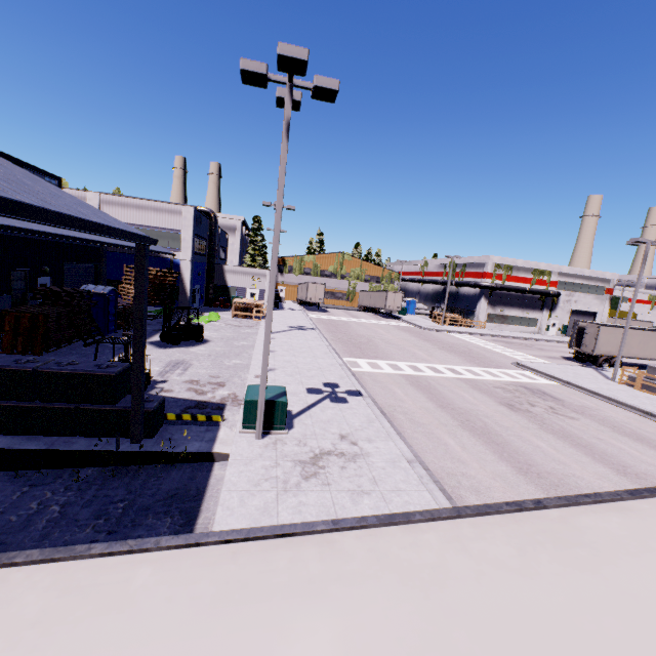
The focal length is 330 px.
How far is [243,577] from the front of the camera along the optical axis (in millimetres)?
1316

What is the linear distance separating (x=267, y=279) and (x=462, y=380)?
27.6 meters

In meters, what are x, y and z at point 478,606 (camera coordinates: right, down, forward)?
(0.56, 1.04, 1.23)

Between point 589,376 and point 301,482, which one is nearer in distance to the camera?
point 301,482

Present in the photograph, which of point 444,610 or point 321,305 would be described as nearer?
point 444,610

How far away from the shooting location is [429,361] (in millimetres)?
24297

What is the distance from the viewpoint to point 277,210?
28.7 feet

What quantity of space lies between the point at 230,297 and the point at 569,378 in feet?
114

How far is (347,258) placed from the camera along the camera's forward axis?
62688mm

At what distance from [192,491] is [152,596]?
7.90 meters

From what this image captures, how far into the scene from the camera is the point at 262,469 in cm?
831

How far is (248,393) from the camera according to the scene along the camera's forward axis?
34.2 ft

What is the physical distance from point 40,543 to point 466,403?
51.4 ft

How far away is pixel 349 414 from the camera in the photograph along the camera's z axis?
12344mm

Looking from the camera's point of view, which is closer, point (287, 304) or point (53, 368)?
point (53, 368)

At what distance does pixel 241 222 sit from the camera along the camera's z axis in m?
72.6

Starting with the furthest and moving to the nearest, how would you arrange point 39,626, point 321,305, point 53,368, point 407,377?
1. point 321,305
2. point 407,377
3. point 53,368
4. point 39,626

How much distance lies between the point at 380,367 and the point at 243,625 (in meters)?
20.1

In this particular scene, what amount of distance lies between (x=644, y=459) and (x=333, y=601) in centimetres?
1636

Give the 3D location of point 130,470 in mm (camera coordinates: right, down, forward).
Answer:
(-5245, 3801, 8719)

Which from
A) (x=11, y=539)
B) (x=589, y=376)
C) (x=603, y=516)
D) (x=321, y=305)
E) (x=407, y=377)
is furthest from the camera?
(x=321, y=305)

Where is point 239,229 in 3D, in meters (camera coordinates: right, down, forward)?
(-19.67, -21.94, 72.75)

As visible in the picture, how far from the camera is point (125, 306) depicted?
70.4 feet
